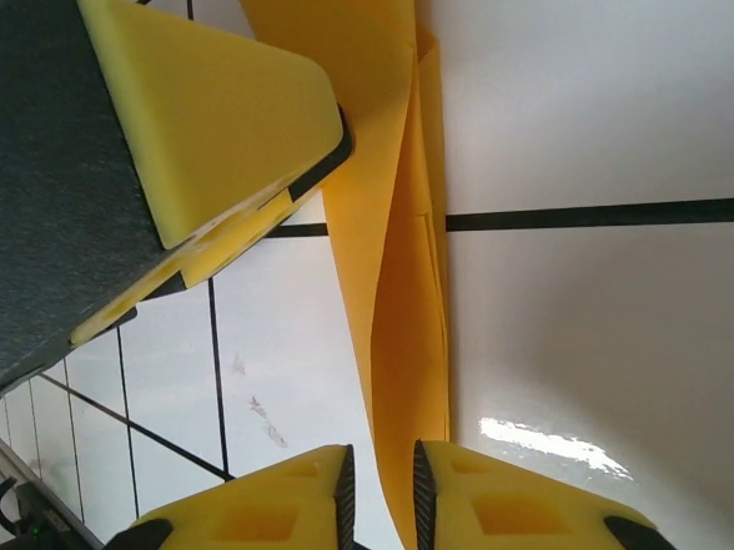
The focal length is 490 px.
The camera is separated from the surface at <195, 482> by 224 mm.
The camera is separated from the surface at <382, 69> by 121 mm.
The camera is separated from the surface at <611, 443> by 98 mm.
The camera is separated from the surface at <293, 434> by 170 mm.
